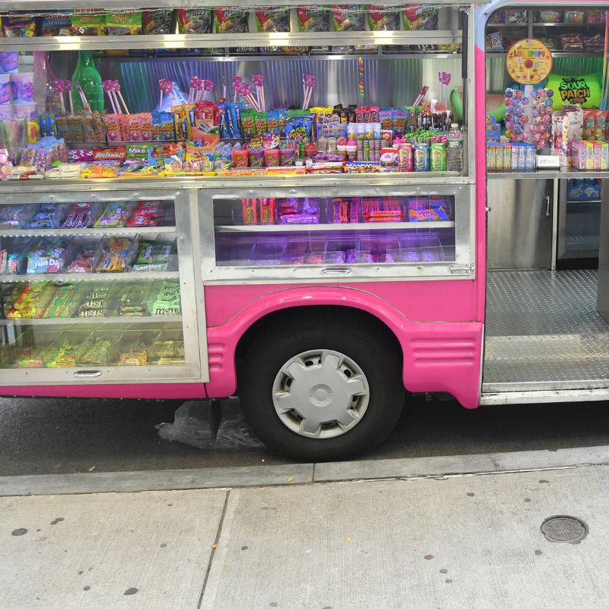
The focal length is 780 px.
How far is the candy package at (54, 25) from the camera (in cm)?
406.2
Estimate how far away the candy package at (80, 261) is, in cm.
412.5
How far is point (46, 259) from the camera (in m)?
4.06
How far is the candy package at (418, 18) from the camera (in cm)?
411.3
